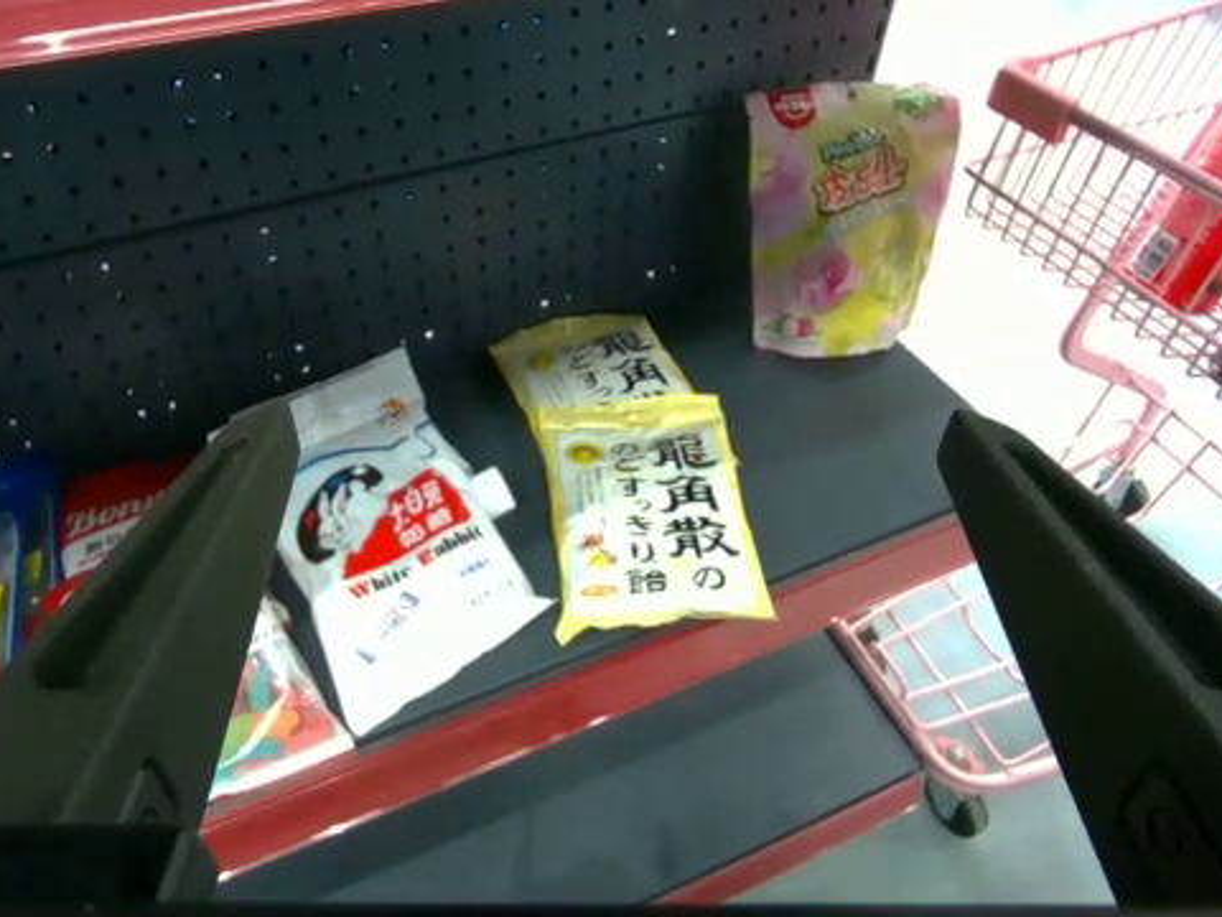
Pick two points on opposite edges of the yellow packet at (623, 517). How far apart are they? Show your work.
Physical size ≈ 12.4 cm
Opposite edges: (553, 526), (742, 502)
Size in the image = √((742 - 553)² + (526 - 502)²) = 191 px
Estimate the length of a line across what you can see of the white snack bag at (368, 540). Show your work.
Physical size ≈ 12.2 cm
Opposite edges: (297, 582), (471, 481)
Size in the image = √((471 - 297)² + (582 - 481)²) = 201 px
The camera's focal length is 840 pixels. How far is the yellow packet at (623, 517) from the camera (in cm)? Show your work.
Distance from the camera = focal length × physical size / size in the image = 840 × 12.4 / 191 = 54.5 cm
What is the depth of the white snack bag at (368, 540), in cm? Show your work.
Distance from the camera = focal length × physical size / size in the image = 840 × 12.2 / 201 = 51.0 cm
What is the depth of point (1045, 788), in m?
0.962
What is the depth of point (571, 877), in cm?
78.6
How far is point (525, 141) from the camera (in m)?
0.577
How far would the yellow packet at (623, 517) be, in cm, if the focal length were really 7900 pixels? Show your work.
Distance from the camera = focal length × physical size / size in the image = 7900 × 12.4 / 191 = 512.9 cm
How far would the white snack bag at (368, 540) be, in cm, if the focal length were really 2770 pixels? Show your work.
Distance from the camera = focal length × physical size / size in the image = 2770 × 12.2 / 201 = 168.1 cm
